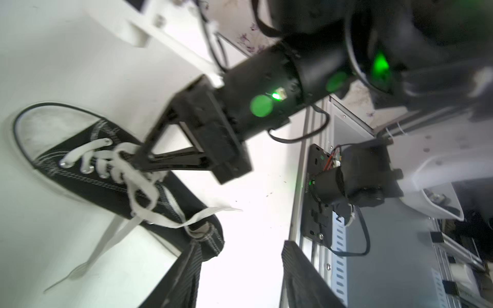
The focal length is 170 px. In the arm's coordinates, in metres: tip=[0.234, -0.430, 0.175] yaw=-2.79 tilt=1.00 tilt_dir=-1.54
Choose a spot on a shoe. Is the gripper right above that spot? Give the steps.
Shoe: pixel (77, 150)
Spot straight below the gripper: (187, 245)
Gap right in the picture ≈ -0.129 m
Gap up in the picture ≈ 0.083 m
Picture right, in the arm's axes = (cos(yaw), sin(yaw)) = (cos(-2.79), sin(-2.79)) = (-0.939, -0.344)
Picture up, in the arm's axes = (-sin(yaw), cos(yaw)) = (0.344, -0.939)
Move = gap right · picture right + gap up · picture up = -0.129 · (-0.939, -0.344) + 0.083 · (0.344, -0.939) = (0.150, -0.034) m
Target = tip + move = (0.234, -0.430) + (0.150, -0.034) = (0.384, -0.464) m
Distance to move = √(0.150² + (-0.034)²) = 0.154 m
Lined up (within 0.02 m)? 0.154 ≥ 0.02, so no
